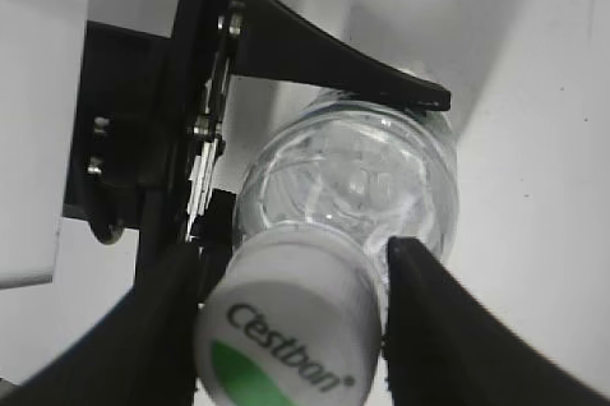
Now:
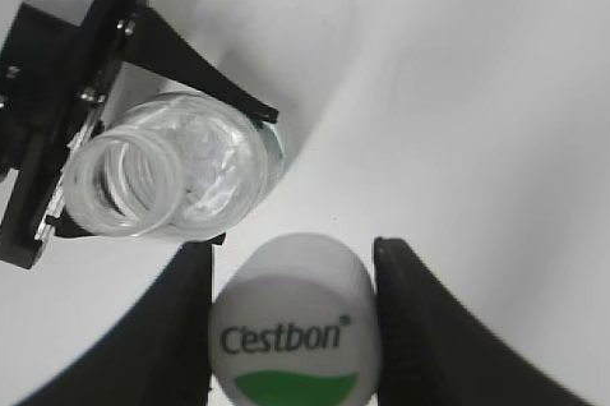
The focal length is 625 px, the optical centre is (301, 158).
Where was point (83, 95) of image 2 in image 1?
[195, 128]
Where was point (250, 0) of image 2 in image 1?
out of view
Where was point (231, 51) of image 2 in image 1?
[357, 4]
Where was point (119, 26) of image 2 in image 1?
[220, 25]
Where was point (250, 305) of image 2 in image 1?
moved
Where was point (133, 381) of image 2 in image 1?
on the gripper
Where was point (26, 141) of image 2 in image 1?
[138, 200]
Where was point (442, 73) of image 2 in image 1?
out of view
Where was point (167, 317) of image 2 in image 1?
on the gripper
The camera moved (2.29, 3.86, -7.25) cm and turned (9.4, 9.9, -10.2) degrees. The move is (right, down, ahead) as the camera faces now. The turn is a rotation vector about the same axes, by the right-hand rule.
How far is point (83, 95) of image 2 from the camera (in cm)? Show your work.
Match in image 1: (195, 128)
Lens distortion: small
Without the rotation = (195, 128) rotated by (-9.4, -9.9, 10.2) degrees = (77, 202)
Parallax in y = 202 - 95 = 107 px
Pixels from centre = 202 - 158 = 44 px
Depth = (focal length · move down - pixels from centre · move ahead) / parallax = (625 · 3.86 - 44 · (-7.25)) / 107 = (2412.5 - (-319)) / 107 = 2731.5 / 107 = 25.5 cm
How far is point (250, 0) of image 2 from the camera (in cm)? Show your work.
Match in image 1: out of view, so can't triangulate
Estimated depth ≈ 33.5 cm
